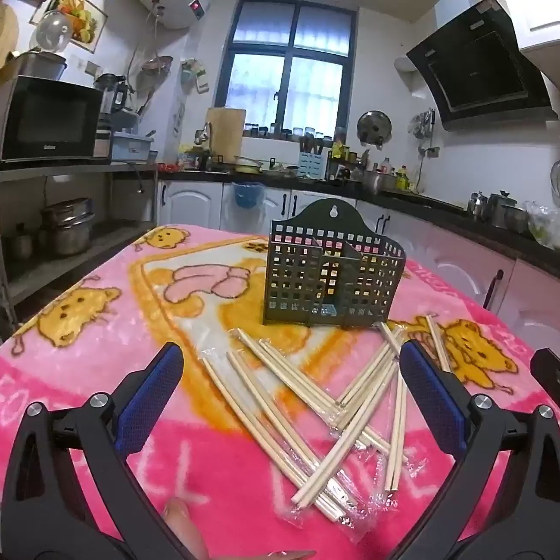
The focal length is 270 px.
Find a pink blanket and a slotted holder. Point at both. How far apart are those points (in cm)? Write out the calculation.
Pink blanket: at (183, 284), depth ≈ 40.7 cm
Slotted holder: at (305, 271), depth ≈ 32.0 cm
Difference across the image ≈ 19.1 cm
Depth difference = 40.7 − 32.0 = 8.7 cm
Straight-line distance = √(difference across the image² + depth difference²) = √(19.1² + 8.7²) = 21.0 cm
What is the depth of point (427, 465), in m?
0.148
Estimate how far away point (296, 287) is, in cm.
32.9
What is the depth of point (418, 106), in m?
1.691
